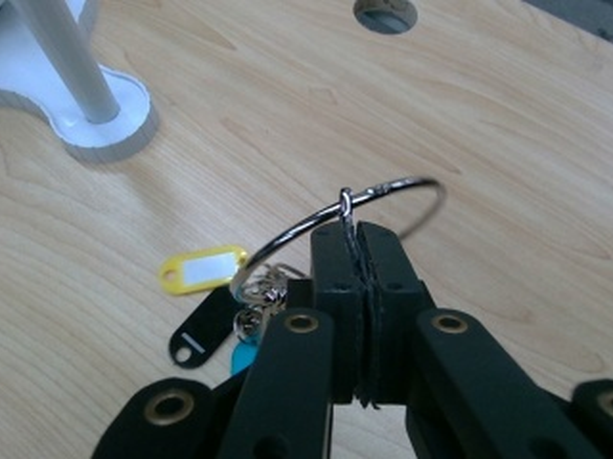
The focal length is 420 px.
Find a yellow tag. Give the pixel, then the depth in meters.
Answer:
[200, 268], 0.223 meters

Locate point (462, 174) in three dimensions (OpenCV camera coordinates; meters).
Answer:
(0.097, -0.034, 0.257)

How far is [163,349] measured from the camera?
8.07 inches

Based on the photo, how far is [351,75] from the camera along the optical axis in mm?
287

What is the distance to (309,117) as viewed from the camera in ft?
0.885

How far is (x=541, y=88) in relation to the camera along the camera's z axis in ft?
0.956

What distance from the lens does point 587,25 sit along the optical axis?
1224 millimetres

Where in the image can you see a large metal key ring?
[387, 196]

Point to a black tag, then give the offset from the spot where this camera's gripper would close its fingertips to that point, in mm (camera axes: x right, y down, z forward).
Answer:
(204, 331), offset (-62, 45, 96)

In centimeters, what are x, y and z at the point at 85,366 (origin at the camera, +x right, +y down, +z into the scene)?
(-10.6, 6.6, 20.0)

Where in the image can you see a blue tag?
(244, 354)

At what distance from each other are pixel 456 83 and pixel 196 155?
0.185 meters

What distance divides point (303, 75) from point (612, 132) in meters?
0.214

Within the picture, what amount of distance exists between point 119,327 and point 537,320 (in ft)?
0.712

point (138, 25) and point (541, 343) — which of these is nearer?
point (541, 343)

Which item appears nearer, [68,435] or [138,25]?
[68,435]

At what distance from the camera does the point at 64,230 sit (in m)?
0.229

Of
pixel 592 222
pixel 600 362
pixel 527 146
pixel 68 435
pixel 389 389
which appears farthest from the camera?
pixel 527 146

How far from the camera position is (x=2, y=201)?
0.234m

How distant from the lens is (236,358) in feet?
0.667

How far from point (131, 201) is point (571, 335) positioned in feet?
0.827
